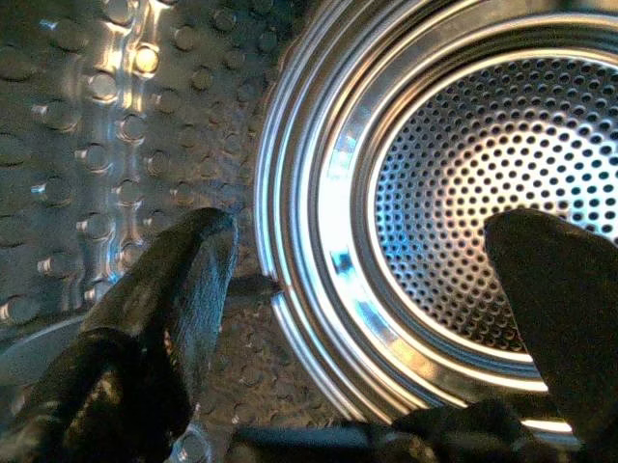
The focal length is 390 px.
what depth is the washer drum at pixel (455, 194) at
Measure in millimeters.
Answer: approx. 459 millimeters
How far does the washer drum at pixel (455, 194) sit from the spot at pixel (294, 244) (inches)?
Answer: approx. 7.9 inches
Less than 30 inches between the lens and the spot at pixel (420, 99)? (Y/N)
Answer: Y
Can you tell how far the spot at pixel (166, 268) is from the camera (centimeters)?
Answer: approx. 6.6 centimeters
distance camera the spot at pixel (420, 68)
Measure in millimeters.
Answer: approx. 436 millimeters
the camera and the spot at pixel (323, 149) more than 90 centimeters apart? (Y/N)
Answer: N
